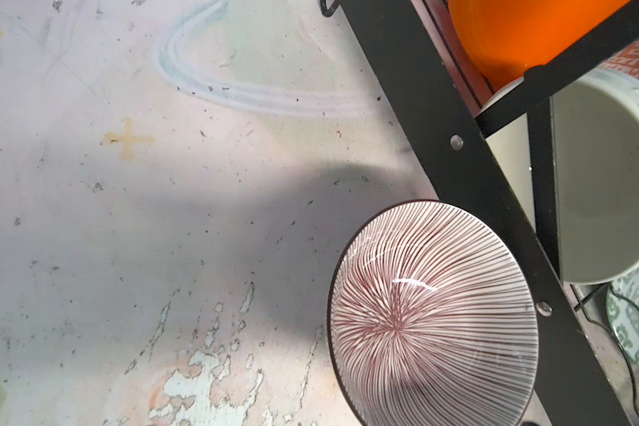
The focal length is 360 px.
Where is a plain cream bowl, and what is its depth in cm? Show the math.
Position in the image: (623, 152)
Endpoints: (619, 72), (628, 271)
Size in pixels = sqrt((628 - 619)**2 + (271 - 72)**2) = 199 px
Real size ~ 8.8 cm
Depth = focal length * real size / size in pixels = 360 * 8.8 / 199 = 15.9 cm
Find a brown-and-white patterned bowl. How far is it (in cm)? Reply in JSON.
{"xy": [432, 316], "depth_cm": 21.4}
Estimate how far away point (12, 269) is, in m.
0.171
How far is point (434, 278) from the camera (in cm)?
21.2
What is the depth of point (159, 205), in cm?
19.8
